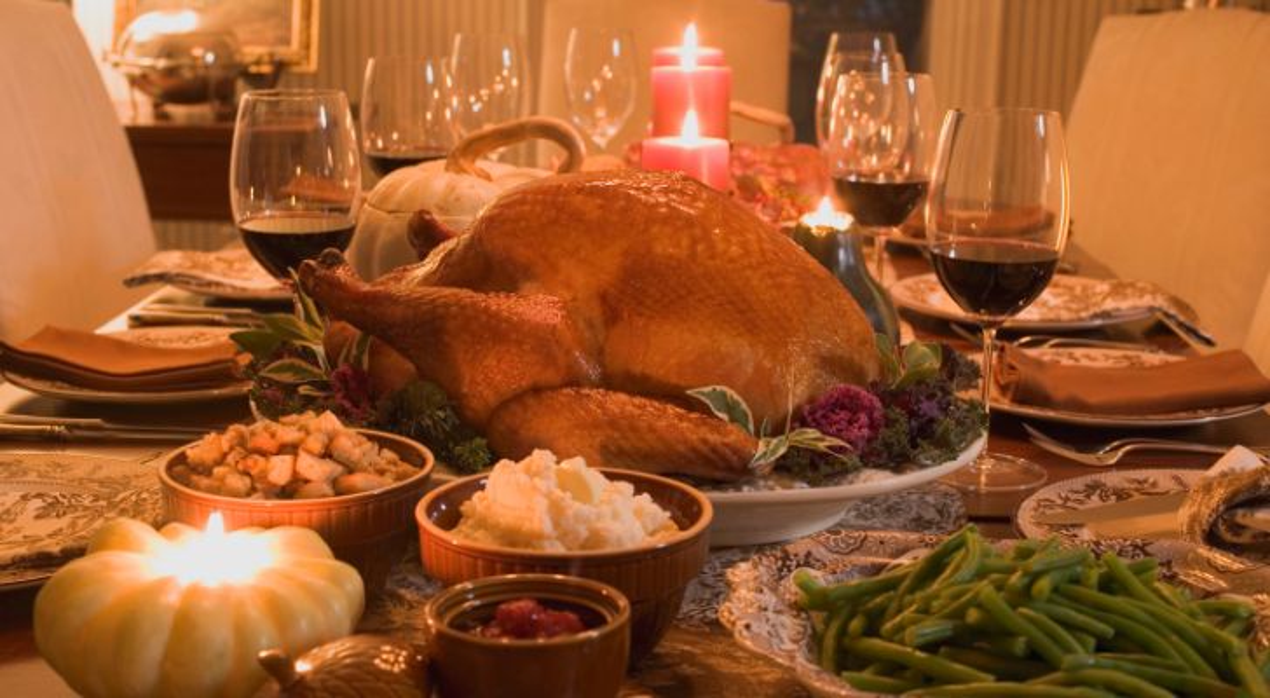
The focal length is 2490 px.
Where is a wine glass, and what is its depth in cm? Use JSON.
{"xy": [996, 238], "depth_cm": 153.3}
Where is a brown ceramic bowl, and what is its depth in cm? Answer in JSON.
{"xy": [611, 567], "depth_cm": 117.1}
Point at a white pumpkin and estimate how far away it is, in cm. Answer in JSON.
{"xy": [450, 191], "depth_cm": 176.1}
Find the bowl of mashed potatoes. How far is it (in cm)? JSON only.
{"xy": [573, 531], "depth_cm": 118.8}
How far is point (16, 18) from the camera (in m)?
2.506
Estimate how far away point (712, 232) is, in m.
1.445
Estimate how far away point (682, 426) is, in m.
1.345
